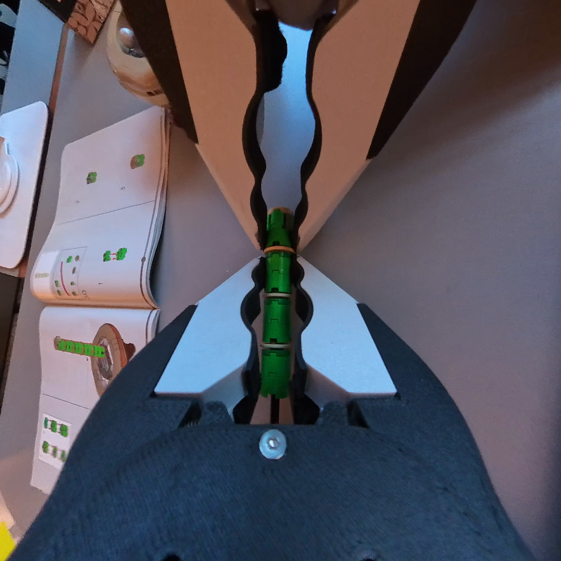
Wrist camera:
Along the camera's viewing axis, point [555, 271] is 105 mm out.
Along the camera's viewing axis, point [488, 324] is 113 mm out.
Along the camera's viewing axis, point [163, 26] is 68 mm out.
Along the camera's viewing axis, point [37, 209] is 301 mm out.
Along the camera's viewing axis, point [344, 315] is 89 mm out.
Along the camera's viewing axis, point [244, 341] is 79 mm out.
